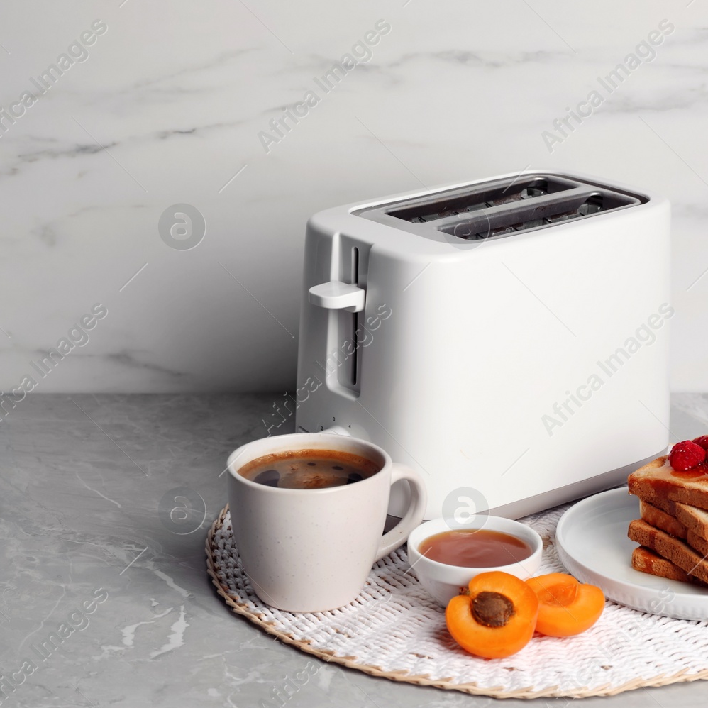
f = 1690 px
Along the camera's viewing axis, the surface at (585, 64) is 1.317 m out.
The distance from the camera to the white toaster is 1.046 m.
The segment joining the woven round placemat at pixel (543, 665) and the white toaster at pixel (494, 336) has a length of 0.206 m.
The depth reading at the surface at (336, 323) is 1.072 m.
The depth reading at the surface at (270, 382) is 1.415 m.
